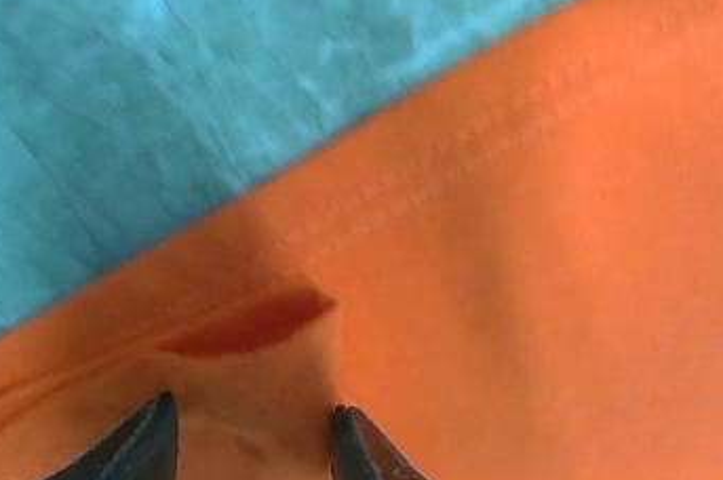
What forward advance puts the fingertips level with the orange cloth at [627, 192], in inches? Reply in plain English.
Along the gripper's pointing direction, the orange cloth at [627, 192] lies ahead of the fingertips by 1.8 inches.
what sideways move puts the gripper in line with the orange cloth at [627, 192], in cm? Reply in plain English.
The lateral offset of the orange cloth at [627, 192] from the gripper fingertips is 7.4 centimeters to the right.
